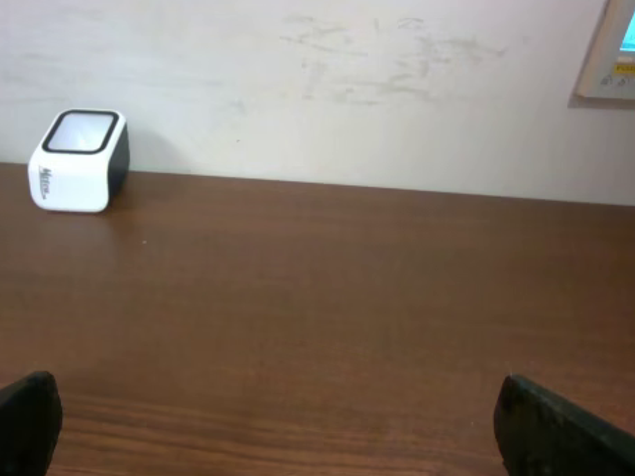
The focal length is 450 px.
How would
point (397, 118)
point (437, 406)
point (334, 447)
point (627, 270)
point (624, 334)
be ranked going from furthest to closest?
point (397, 118), point (627, 270), point (624, 334), point (437, 406), point (334, 447)

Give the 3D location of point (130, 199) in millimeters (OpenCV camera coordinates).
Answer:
(-232, -47, 537)

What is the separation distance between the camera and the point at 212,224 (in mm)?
501

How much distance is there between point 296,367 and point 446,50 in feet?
1.39

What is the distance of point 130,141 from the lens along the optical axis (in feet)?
1.96

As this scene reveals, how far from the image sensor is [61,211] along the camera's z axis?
0.49 m

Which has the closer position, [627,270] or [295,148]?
[627,270]

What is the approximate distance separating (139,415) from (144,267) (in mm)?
171

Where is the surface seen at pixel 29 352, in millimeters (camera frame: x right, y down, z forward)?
(-212, 84, 311)

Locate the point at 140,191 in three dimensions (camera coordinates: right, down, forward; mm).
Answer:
(-229, -60, 559)

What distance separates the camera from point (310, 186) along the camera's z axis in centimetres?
61.9

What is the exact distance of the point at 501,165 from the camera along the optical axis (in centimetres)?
62.7

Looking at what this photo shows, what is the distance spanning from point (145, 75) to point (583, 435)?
1.961 ft

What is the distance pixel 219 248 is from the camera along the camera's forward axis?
45.9 cm

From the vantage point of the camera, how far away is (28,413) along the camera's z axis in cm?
7.9

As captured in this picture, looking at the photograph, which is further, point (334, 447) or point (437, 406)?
point (437, 406)

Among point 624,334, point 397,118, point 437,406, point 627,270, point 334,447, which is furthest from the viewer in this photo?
point 397,118

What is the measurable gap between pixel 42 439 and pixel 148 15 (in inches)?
21.82

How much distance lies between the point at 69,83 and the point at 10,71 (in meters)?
0.08

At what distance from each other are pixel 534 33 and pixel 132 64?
489 mm

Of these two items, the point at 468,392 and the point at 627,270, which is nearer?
the point at 468,392

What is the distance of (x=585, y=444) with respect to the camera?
73 mm

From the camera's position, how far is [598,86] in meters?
0.57
